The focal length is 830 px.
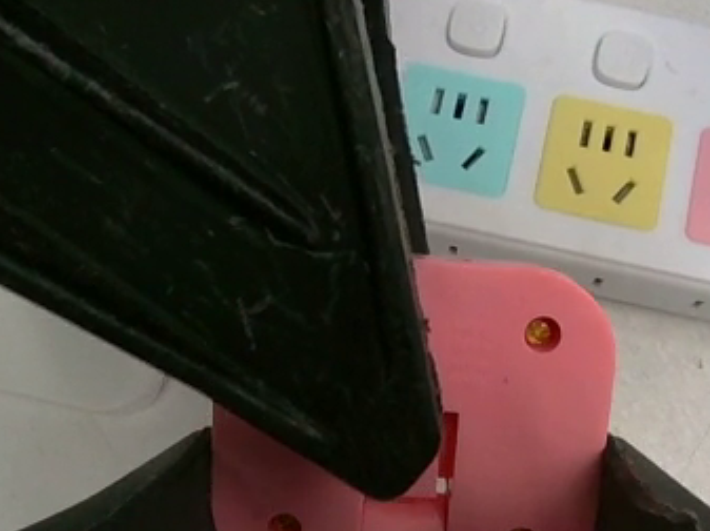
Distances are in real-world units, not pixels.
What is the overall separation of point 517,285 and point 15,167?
0.237 feet

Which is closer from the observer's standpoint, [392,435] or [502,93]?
[392,435]

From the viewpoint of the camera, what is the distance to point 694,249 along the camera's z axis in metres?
0.216

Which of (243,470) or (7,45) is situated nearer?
(7,45)

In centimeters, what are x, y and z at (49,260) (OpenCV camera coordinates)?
(-3.6, 0.0, 10.2)

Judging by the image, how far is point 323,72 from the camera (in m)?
0.104

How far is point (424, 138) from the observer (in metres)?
0.230

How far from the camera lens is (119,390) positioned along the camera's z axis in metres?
0.247

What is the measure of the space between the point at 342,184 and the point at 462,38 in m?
0.144

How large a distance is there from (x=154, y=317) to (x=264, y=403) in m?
0.017

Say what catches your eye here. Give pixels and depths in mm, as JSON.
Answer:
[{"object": "white power strip", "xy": [673, 186], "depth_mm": 222}, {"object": "plug", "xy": [519, 414], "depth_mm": 129}]

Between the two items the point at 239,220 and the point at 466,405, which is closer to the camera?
the point at 239,220

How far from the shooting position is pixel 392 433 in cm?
10.9

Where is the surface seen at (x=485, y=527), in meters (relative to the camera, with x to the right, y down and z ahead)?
(0.022, 0.043, 0.132)

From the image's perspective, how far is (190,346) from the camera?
0.345 ft

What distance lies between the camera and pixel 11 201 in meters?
0.104

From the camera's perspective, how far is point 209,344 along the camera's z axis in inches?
4.20

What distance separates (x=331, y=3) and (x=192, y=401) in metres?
0.166
